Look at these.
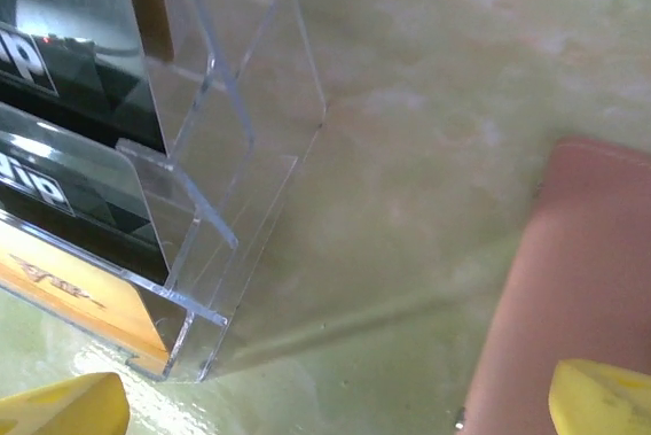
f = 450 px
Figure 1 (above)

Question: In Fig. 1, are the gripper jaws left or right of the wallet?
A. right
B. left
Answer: B

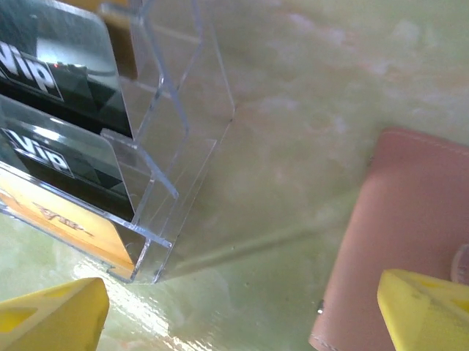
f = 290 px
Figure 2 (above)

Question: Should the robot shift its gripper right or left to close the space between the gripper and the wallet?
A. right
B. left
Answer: A

